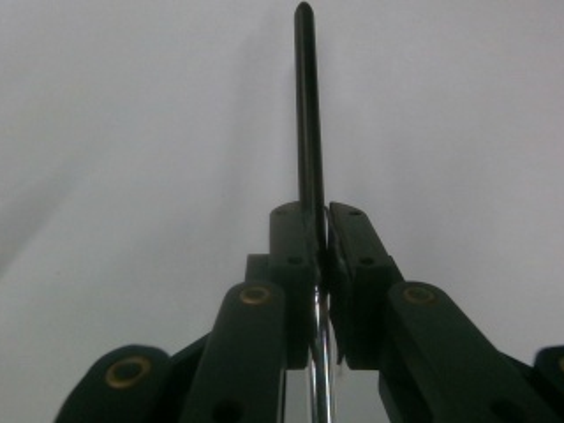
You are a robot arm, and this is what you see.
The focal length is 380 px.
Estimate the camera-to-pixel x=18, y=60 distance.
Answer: Roughly 14.7 centimetres.
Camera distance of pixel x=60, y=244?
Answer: Roughly 13.1 centimetres.
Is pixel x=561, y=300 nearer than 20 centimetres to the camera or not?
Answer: yes
